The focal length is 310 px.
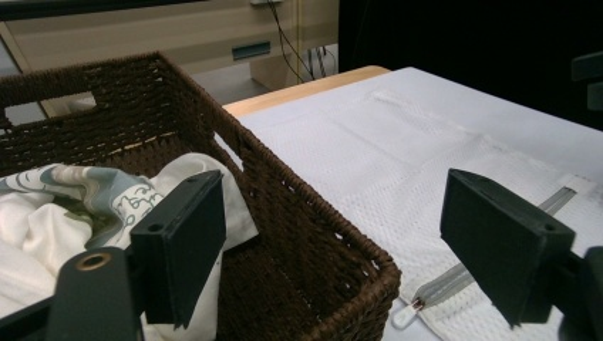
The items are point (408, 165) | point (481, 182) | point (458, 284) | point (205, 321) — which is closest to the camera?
point (481, 182)

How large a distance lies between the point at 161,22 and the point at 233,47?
340 millimetres

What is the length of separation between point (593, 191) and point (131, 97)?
1.830ft

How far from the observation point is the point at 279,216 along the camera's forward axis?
8.98 inches

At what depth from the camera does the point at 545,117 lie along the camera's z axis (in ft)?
1.589

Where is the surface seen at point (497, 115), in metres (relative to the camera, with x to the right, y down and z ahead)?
(0.312, -0.088, 0.490)

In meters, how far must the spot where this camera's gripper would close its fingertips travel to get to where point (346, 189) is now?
0.243

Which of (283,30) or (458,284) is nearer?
(458,284)

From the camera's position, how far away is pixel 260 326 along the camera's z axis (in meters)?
0.226

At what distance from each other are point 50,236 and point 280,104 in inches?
15.01

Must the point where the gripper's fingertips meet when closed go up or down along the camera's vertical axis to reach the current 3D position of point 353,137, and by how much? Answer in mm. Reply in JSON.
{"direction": "up", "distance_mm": 56}

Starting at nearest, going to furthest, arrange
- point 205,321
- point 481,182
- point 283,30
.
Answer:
point 481,182 → point 205,321 → point 283,30

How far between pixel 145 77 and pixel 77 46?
1.124m

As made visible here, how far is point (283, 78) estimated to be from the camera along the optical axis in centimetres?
182.9

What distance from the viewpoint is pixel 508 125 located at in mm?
462

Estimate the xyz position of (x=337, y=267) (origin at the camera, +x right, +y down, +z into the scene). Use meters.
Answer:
(0.021, 0.057, 0.181)

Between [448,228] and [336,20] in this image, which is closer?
[448,228]

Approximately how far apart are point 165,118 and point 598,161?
562 mm

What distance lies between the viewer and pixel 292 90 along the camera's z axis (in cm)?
60.9

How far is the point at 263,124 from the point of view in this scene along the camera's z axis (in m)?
0.472

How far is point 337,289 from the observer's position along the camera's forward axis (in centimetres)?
19.0

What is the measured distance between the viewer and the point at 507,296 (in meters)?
0.072

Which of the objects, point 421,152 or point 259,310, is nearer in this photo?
point 259,310

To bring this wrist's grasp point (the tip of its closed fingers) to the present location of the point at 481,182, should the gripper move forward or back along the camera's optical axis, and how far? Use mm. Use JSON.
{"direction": "back", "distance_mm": 26}

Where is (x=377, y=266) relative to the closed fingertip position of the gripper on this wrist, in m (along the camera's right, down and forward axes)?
(0.026, 0.038, 0.033)

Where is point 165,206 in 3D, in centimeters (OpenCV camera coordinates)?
(-3.4, 0.9, 7.6)

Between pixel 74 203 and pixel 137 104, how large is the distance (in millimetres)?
181
